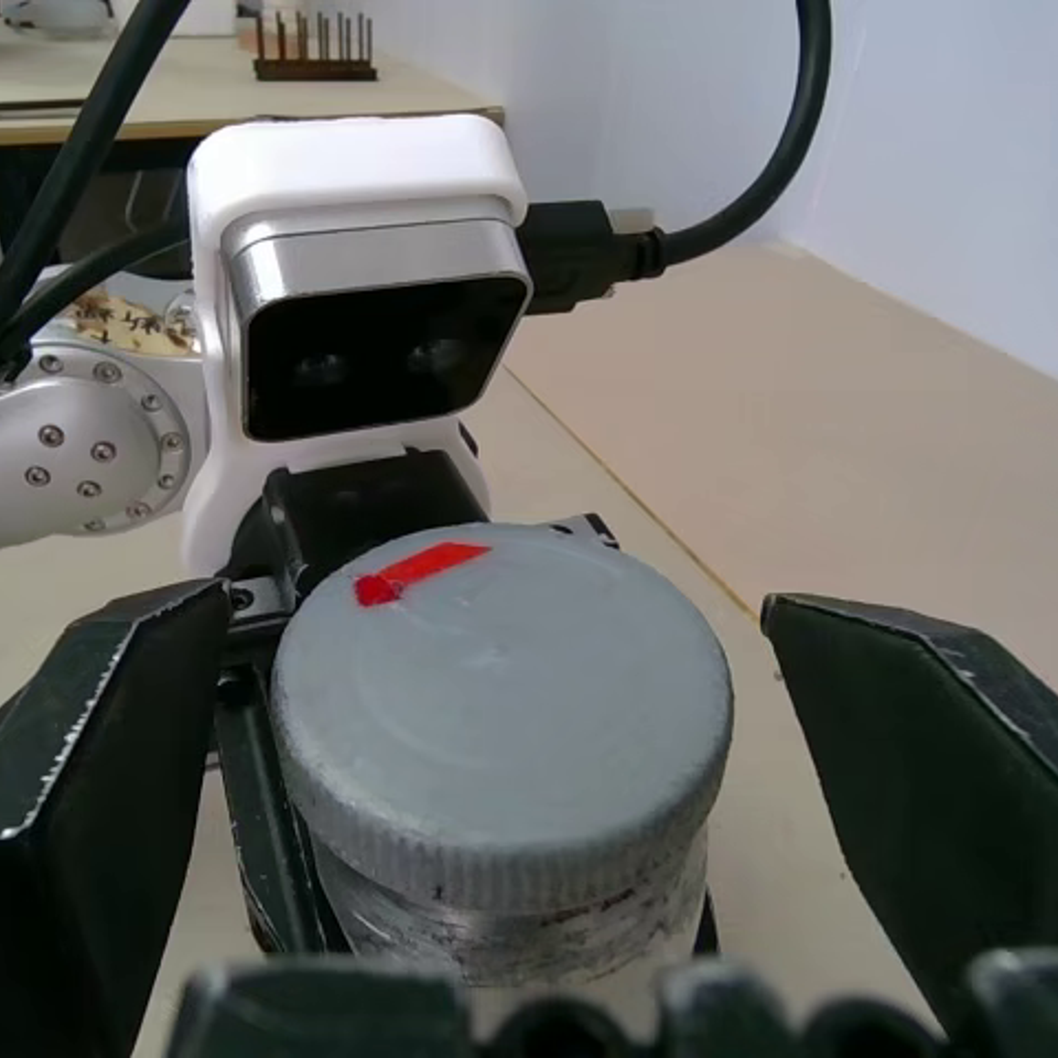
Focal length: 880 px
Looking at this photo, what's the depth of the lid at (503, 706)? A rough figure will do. 9cm
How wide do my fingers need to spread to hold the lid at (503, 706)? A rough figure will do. 5cm
